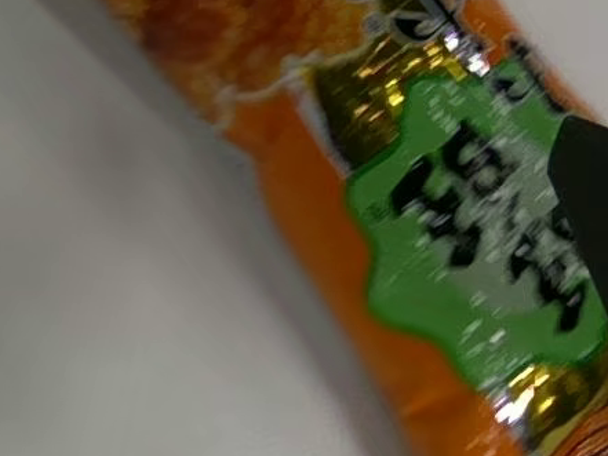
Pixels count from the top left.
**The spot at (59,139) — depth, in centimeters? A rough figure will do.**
It's about 23 centimeters away.

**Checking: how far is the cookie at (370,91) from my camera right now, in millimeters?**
Roughly 202 millimeters from the viewpoint.

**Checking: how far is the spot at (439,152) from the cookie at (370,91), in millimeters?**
Around 20 millimeters.

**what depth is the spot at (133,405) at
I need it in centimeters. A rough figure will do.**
Depth: 22 centimeters.

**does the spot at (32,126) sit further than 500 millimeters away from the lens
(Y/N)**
N

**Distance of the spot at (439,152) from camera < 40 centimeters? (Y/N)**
Y

